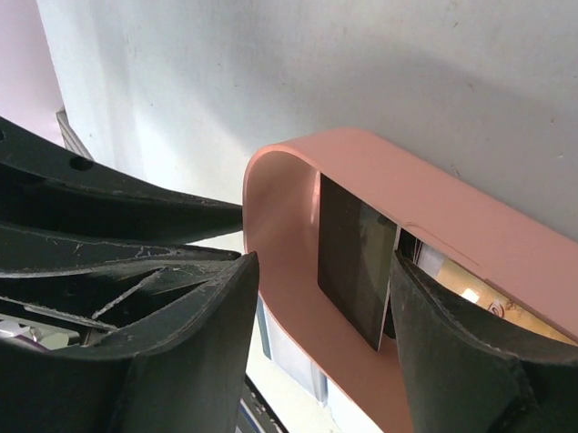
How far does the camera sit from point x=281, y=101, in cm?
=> 20.2
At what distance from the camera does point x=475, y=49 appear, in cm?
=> 11.6
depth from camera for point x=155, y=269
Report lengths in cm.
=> 17.8
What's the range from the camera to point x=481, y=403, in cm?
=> 6.1
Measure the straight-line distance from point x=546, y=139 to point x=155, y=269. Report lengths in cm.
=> 15.8
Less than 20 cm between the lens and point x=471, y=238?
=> Yes
